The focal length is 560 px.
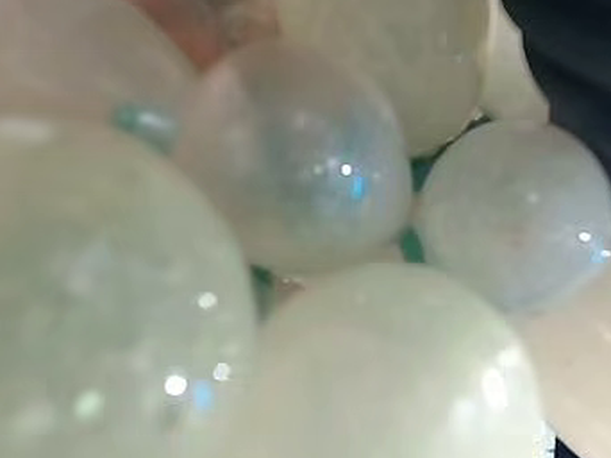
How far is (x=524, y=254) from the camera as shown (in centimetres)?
6.3

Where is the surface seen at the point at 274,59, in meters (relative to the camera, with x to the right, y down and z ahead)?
(-0.003, -0.019, 0.061)

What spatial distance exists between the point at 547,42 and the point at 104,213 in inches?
1.84

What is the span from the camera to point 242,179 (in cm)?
6.1

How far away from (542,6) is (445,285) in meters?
0.031

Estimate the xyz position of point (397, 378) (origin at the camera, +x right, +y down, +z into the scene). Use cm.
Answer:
(0.9, 1.5, 5.7)

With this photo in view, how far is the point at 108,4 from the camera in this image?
61 millimetres

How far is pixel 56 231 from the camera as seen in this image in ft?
0.170

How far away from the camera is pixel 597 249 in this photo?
6.4 cm

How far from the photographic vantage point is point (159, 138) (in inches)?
2.43

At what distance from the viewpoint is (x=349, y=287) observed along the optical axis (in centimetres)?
6.2

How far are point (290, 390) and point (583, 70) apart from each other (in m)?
0.044

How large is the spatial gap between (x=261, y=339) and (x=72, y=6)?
0.040 meters

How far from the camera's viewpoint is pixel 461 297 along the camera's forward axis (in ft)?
0.205

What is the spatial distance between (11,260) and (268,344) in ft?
0.084

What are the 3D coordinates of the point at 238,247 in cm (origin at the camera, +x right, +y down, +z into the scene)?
(-0.7, 0.2, 6.2)

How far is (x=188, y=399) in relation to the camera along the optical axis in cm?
5.5
